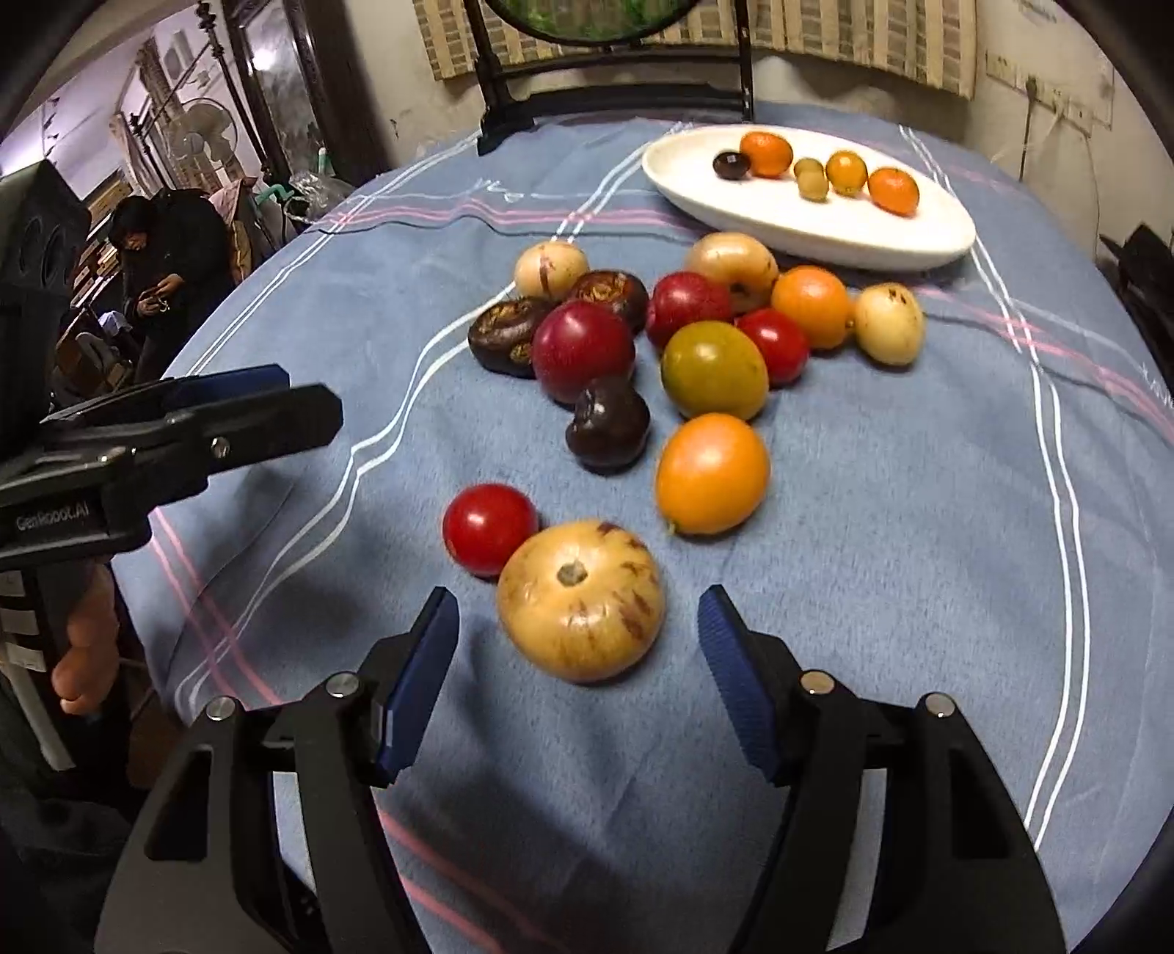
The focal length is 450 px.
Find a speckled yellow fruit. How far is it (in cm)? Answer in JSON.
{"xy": [580, 601], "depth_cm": 10.8}
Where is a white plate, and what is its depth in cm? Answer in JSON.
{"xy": [715, 203], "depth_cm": 20.8}
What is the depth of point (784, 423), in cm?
16.1
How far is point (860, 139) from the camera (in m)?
0.339
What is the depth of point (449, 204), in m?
0.352
